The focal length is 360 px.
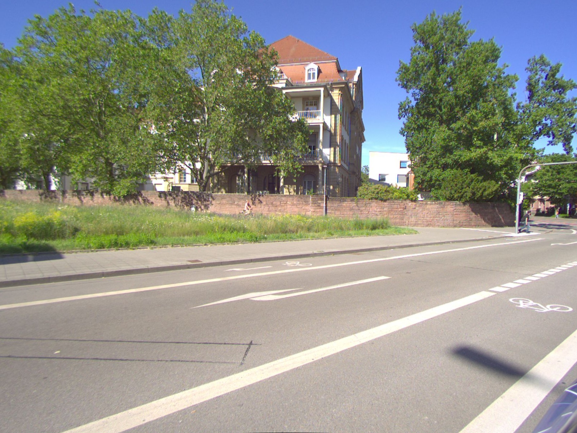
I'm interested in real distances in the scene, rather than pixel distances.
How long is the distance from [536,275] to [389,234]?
1082cm

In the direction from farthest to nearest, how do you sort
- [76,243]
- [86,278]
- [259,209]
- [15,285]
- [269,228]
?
[259,209] → [269,228] → [76,243] → [86,278] → [15,285]

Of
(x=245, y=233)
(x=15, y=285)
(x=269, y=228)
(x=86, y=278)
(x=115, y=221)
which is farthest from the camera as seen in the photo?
(x=269, y=228)

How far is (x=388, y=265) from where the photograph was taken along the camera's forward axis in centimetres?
1036

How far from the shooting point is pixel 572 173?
7552 cm

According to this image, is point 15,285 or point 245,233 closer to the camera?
point 15,285

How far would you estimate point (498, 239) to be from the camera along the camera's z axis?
68.2 feet

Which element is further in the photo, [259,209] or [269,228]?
[259,209]

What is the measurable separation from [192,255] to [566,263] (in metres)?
11.4

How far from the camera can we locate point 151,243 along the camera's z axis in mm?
11816

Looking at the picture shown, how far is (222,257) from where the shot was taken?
10.3 meters

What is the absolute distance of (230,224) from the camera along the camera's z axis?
620 inches

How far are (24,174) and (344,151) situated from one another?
57.0 meters

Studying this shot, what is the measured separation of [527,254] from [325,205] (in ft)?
57.6

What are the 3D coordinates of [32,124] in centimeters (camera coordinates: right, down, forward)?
(-2465, -856, 3451)

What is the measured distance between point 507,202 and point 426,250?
89.2 ft

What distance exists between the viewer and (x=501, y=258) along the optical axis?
1196 cm

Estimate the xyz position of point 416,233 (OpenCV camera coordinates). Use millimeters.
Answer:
(7522, 971, 21034)

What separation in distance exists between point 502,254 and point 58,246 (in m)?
14.8

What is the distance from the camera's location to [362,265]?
33.5 ft

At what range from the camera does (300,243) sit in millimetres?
14243

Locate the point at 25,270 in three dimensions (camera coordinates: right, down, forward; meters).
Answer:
(-5.66, 1.11, 7.72)

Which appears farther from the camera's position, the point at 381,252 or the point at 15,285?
the point at 381,252
